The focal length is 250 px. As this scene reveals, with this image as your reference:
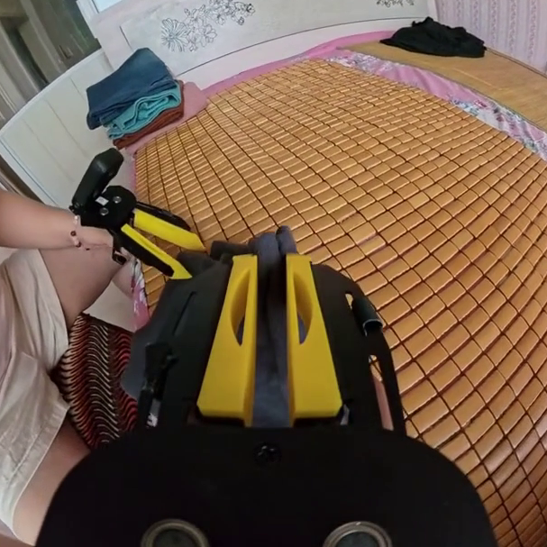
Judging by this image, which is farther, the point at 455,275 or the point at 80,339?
the point at 80,339

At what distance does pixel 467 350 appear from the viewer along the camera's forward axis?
245 millimetres

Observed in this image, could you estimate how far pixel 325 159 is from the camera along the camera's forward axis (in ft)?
1.528

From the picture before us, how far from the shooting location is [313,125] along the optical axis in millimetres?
546

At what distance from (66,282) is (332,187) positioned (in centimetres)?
55.3

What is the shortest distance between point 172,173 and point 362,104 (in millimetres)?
537

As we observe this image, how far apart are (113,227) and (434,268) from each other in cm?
43.3

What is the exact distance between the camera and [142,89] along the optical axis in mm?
585

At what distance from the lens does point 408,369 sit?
25.5 cm

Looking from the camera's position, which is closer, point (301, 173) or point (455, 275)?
point (455, 275)

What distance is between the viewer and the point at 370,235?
362 mm

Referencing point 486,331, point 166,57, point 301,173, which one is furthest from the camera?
point 166,57

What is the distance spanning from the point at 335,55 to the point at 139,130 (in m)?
0.920

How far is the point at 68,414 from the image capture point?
0.300 m

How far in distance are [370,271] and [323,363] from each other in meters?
0.286

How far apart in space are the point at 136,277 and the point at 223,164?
312 mm

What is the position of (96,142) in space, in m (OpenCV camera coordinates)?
(-0.965, -0.701, 1.057)

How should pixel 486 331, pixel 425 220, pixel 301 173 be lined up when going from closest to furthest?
pixel 486 331, pixel 425 220, pixel 301 173

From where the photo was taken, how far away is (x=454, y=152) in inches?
16.03

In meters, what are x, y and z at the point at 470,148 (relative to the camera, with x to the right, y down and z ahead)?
(0.431, -0.261, 0.407)

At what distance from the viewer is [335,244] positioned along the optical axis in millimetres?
362

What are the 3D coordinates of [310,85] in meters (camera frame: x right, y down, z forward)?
(0.131, -0.630, 0.703)

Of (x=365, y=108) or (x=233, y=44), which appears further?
(x=233, y=44)
